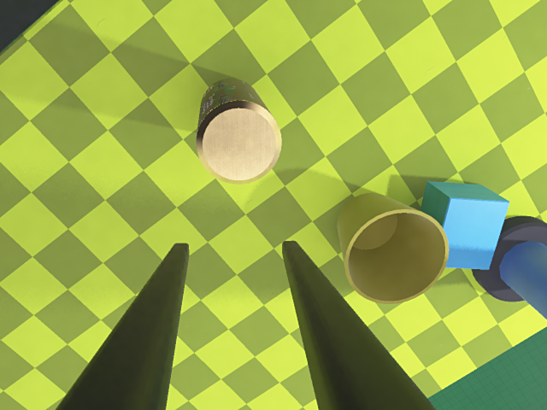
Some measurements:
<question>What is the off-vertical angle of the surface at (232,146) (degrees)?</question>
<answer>About 90°</answer>
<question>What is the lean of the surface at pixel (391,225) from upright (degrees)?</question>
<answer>About 90°</answer>
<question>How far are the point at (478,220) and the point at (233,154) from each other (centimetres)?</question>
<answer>About 25.1 cm</answer>
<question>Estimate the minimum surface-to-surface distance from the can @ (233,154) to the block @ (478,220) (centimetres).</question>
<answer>About 17.3 cm</answer>
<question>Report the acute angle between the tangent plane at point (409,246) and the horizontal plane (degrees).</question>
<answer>About 80°</answer>
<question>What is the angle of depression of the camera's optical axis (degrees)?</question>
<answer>About 68°</answer>
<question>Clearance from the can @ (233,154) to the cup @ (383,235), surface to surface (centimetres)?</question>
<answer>About 10.4 cm</answer>
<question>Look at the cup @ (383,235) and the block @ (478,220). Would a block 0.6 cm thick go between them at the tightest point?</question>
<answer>Yep</answer>
